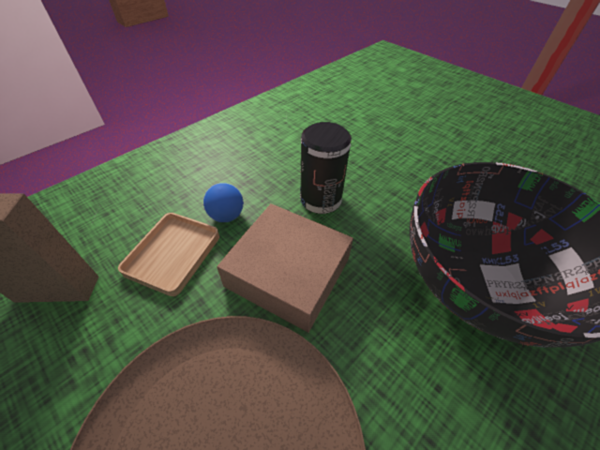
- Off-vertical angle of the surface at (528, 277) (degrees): 55
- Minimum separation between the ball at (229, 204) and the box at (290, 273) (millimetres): 42
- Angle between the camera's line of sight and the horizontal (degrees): 50
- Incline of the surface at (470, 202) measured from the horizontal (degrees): 59
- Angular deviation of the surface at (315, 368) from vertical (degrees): 69
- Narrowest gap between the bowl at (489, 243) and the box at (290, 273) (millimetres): 66
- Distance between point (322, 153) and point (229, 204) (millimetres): 146
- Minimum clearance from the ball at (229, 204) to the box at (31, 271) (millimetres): 155
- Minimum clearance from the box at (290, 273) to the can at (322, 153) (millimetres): 50
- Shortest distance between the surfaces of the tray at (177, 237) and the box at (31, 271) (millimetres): 28
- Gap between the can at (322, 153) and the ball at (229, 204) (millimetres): 87
